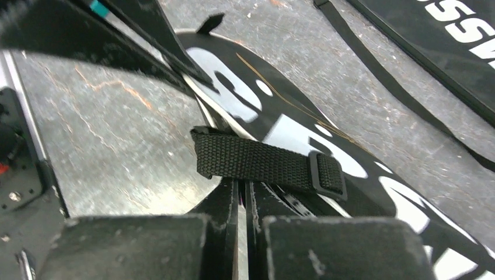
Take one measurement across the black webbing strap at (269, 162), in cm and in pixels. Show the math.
Real size: about 7.4 cm
Endpoints: (195, 150), (342, 175)
Apparent size = sqrt((342 - 195)^2 + (175 - 150)^2) = 149 px
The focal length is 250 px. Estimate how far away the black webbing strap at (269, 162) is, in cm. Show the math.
Distance = focal length * real size / apparent size = 250 * 7.4 / 149 = 12.4 cm
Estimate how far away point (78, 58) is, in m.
0.094
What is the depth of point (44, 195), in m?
0.354
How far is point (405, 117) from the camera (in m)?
0.342
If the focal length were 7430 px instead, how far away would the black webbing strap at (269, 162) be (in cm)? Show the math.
Distance = focal length * real size / apparent size = 7430 * 7.4 / 149 = 369.0 cm
